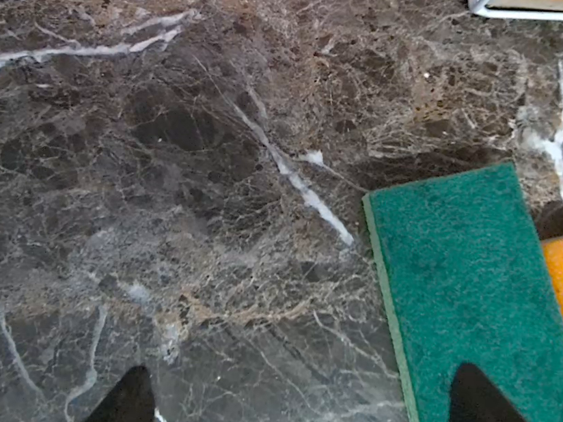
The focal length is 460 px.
> What's the z-distance of the point at (x=227, y=321) from the camera? (Unit: centimetres) Just the number.
22.0
> What's the z-distance of the point at (x=104, y=326) from the camera? (Unit: centimetres) Just the number.
21.9
> What's the z-distance of the point at (x=434, y=119) from the camera? (Unit: centimetres) Just the number.
23.0
> What's the z-distance of the point at (x=36, y=161) from the camera? (Unit: centimetres) Just the number.
22.4
> What's the z-distance of the point at (x=415, y=235) from the camera? (Unit: centimetres) Just the number.
20.4
> What's the z-distance of the point at (x=236, y=416) from the camera? (Unit: centimetres) Just the number.
21.7
> Could you estimate how far the point at (x=107, y=44) is from the camera? (Unit: centimetres) Just the number.
22.9
> What is the direct line distance between the point at (x=36, y=161) and the point at (x=236, y=416)? (Unit: centimetres) Just the number.
14.3
